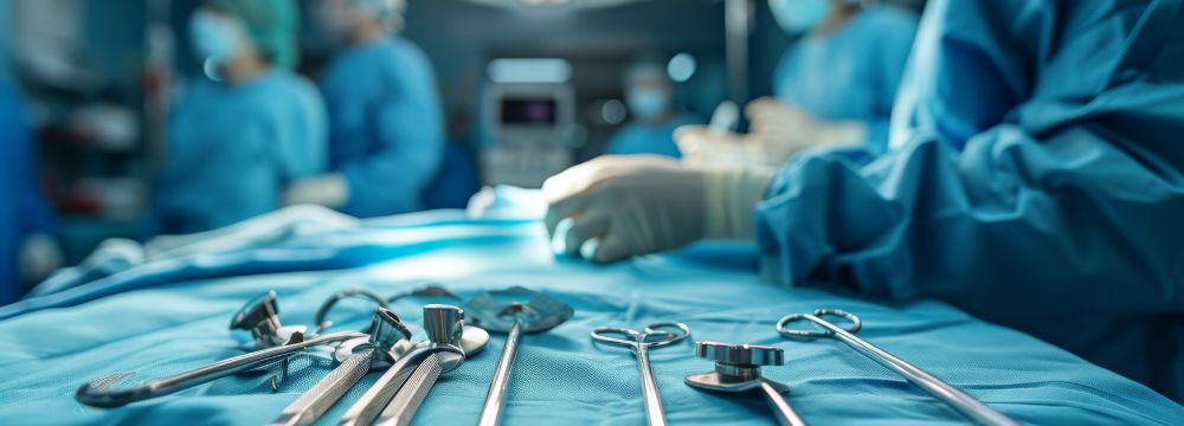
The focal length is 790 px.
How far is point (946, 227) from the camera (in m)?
0.552
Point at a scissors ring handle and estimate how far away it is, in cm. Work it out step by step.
Location: (819, 322)
Edge pixels: (777, 327), (862, 321)
Size in pixels = √((862 − 777)² + (327 − 321)²) = 85 px
Actual size ≈ 5.1 cm
Distance from the camera = focal length × actual size / size in pixels = 790 × 5.1 / 85 = 47.4 cm
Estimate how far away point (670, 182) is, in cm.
69.1
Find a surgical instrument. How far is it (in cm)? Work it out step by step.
Location: (195, 376)
Edge pixels: (75, 398), (364, 334)
Size in pixels = √((364 − 75)² + (398 − 334)²) = 296 px
Actual size ≈ 13.9 cm
Distance from the camera = focal length × actual size / size in pixels = 790 × 13.9 / 296 = 37.1 cm
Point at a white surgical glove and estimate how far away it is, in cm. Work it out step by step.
Location: (649, 206)
Edge pixels: (547, 213), (763, 194)
Size in pixels = √((763 − 547)² + (213 − 194)²) = 217 px
Actual size ≈ 19.0 cm
Distance from the camera = focal length × actual size / size in pixels = 790 × 19.0 / 217 = 69.2 cm
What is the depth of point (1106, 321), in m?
0.525
